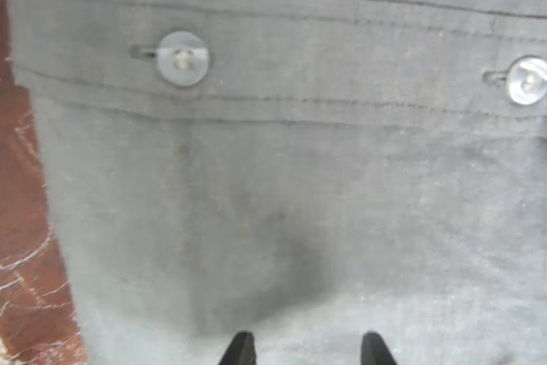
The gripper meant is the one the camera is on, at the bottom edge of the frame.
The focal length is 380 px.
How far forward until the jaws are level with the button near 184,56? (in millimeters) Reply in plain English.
The along-axis distance from the fingertips to the button near 184,56 works out to 29 mm.
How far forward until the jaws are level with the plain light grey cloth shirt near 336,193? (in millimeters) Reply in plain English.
The along-axis distance from the fingertips to the plain light grey cloth shirt near 336,193 works out to 28 mm.
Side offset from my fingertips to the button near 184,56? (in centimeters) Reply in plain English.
To line the gripper up with the button near 184,56, it needs to move 2.9 cm to the left.
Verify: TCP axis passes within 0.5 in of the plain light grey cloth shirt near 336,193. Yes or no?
No
